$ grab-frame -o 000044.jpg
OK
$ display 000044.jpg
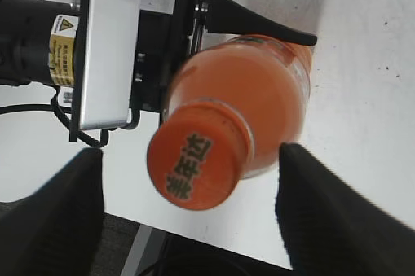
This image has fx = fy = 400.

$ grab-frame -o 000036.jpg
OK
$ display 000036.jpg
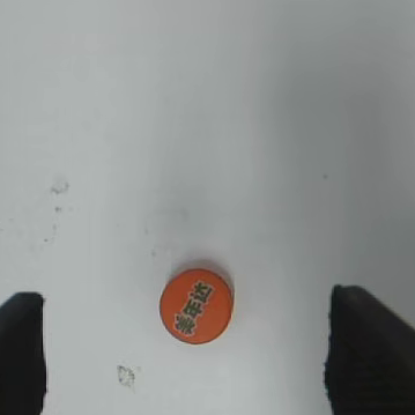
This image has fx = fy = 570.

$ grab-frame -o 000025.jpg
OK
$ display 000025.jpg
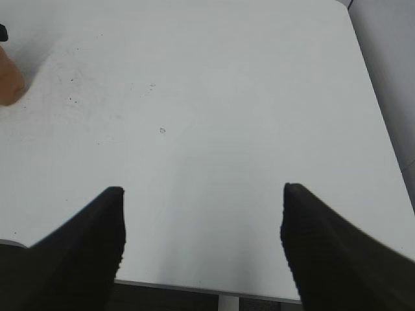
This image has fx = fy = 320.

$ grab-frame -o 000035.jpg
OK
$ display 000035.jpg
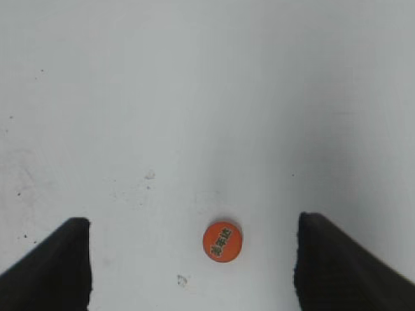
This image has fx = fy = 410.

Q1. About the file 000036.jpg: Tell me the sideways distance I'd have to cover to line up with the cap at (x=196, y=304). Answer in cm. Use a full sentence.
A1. The side offset from the fingertips to the cap at (x=196, y=304) works out to 0.4cm right.

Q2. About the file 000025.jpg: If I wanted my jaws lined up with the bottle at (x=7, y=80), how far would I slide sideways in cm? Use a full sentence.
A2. Relative to the jaws, the side-to-side position of the bottle at (x=7, y=80) is 23.2cm left.

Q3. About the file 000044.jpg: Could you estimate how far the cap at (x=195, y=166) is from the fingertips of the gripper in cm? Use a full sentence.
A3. From the end effector fingertips to the cap at (x=195, y=166) it is 0.6cm.

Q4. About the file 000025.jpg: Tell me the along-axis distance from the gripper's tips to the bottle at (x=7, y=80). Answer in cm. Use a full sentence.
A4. For the fingertips to be even with the bottle at (x=7, y=80), the arm must advance 28.8cm.

